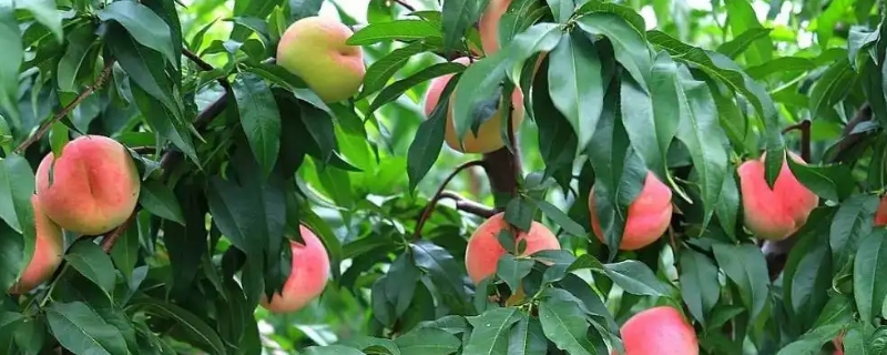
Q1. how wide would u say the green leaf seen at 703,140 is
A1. 3 cm

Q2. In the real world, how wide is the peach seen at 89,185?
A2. 8 cm

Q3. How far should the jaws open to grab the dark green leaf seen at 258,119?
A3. 3 cm

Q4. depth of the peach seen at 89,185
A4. 124 cm

